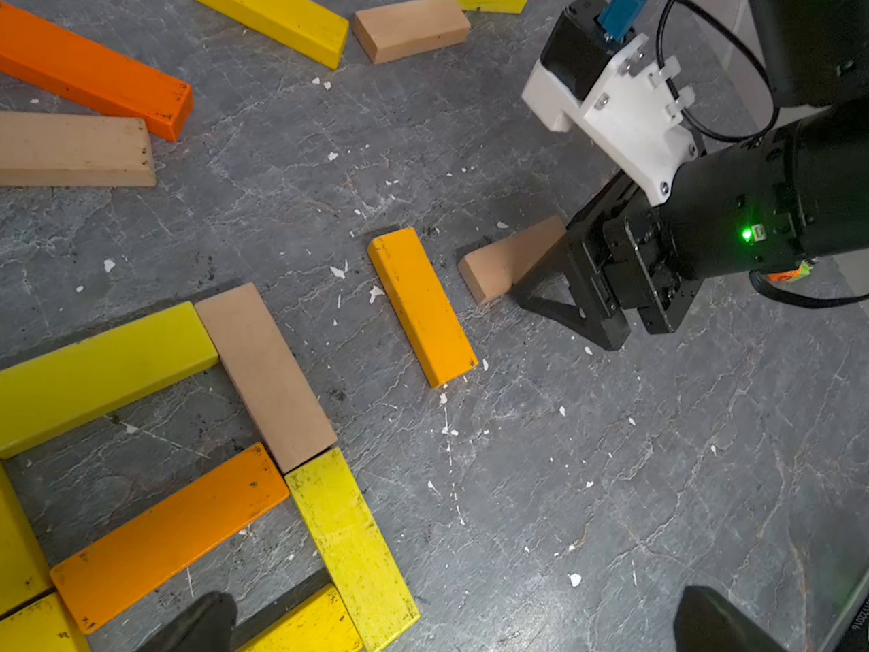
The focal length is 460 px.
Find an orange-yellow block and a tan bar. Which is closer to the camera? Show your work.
Orange-yellow block: at (423, 305), depth ≈ 26.8 cm
Tan bar: at (266, 376), depth ≈ 22.4 cm
Depths: 22.4 < 26.8
Closer to the camera: tan bar
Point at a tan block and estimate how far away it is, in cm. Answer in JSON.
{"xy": [505, 258], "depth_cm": 30.4}
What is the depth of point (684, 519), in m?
0.320
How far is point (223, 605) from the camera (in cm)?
9.2
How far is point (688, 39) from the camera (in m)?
0.500
